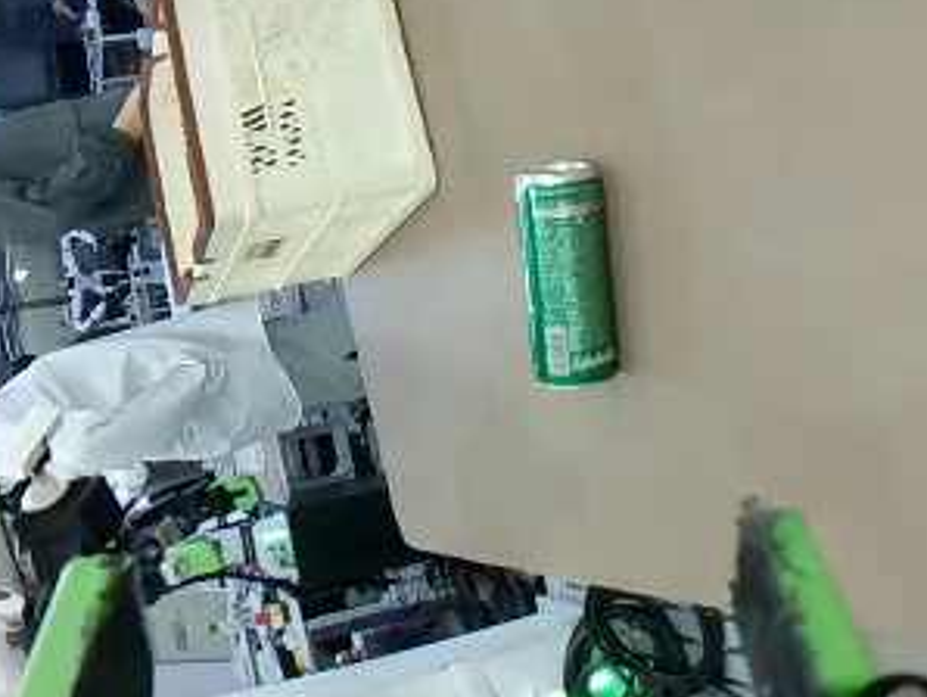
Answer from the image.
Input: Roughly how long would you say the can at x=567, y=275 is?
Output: about 13.9cm
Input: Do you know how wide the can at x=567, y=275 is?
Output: about 5.6cm
